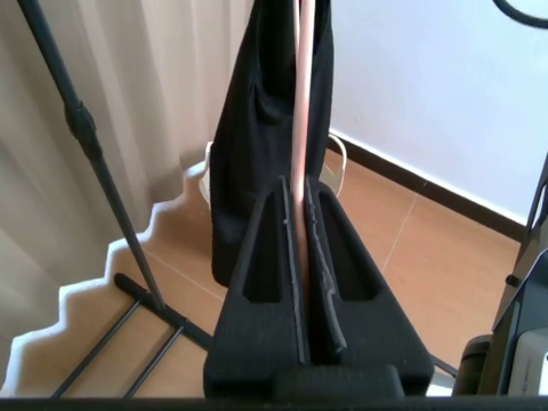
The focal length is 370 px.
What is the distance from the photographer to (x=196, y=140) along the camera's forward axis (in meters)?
1.413

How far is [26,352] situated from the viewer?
1107 millimetres

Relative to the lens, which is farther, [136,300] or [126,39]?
[136,300]

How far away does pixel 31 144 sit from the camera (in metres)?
0.788

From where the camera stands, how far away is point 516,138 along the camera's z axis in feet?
4.033

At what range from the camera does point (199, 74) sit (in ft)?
3.944

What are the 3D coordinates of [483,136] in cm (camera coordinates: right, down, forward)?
(71.2, -23.6, 128.2)

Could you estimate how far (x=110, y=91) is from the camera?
0.911 meters

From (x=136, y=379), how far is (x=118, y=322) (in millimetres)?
189

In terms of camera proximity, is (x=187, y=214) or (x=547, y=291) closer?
(x=547, y=291)

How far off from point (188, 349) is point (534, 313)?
1018 mm

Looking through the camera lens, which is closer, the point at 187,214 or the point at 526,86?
the point at 526,86

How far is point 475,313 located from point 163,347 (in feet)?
3.452

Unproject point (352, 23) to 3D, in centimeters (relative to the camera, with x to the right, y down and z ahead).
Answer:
(26.0, -61.2, 125.8)

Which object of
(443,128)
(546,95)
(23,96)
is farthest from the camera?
(443,128)

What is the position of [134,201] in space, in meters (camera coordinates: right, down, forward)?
(-0.467, -0.013, 1.231)

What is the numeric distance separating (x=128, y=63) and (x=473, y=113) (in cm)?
107.4

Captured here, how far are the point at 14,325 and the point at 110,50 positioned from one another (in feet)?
2.581

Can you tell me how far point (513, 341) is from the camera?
0.320 metres

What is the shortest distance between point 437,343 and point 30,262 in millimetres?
1258

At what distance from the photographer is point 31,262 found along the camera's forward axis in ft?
3.252

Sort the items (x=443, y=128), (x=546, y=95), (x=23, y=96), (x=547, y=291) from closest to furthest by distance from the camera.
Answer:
(x=547, y=291) → (x=23, y=96) → (x=546, y=95) → (x=443, y=128)

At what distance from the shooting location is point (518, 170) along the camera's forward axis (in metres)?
1.298
